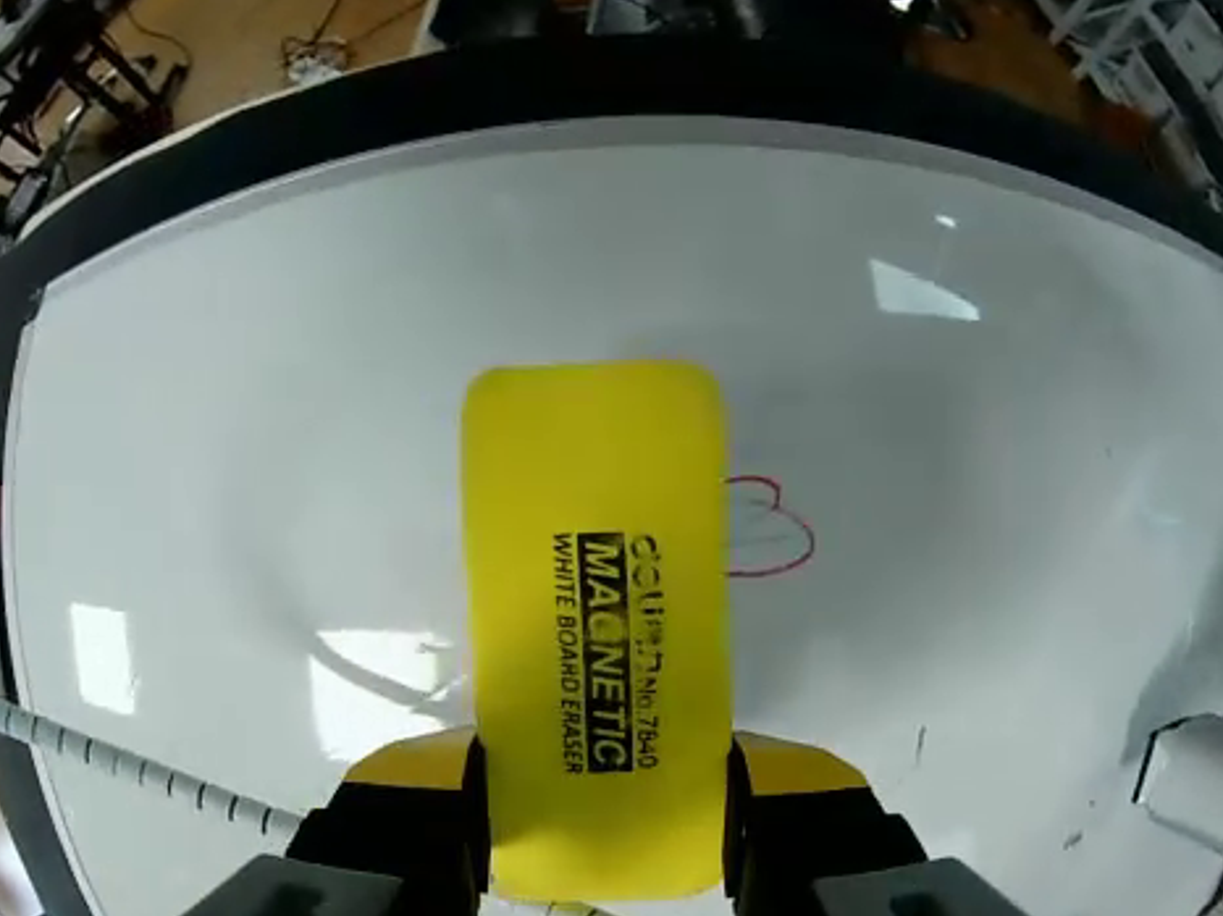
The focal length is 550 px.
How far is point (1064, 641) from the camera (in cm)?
16.5
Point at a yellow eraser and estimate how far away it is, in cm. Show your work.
Position in the image: (597, 460)
Endpoints: (474, 635), (726, 627)
Size in pixels = sqrt((726 - 474)^2 + (635 - 627)^2) = 252 px
Physical size ≈ 4.3 cm
Distance = focal length * physical size / size in pixels = 550 * 4.3 / 252 = 9.4 cm
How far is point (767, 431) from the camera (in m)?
0.171
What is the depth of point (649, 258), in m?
0.175
